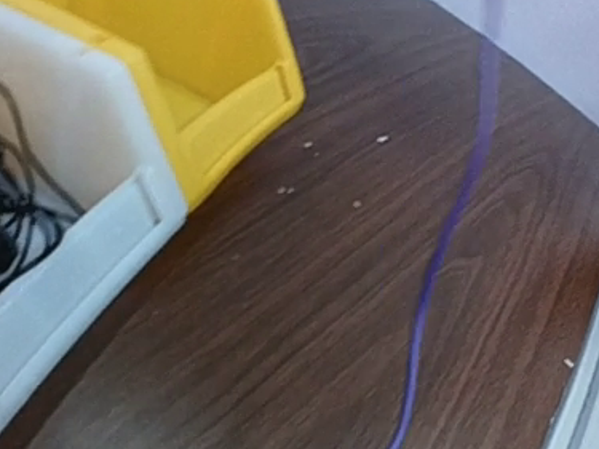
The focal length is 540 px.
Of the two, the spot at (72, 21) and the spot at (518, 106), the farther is the spot at (518, 106).
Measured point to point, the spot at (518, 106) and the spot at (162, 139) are 41.4 centimeters apart.
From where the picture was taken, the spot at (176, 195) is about 20.2 centimeters away.
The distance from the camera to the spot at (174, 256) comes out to 22.9 centimeters.
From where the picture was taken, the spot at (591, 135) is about 54.1 centimeters away.
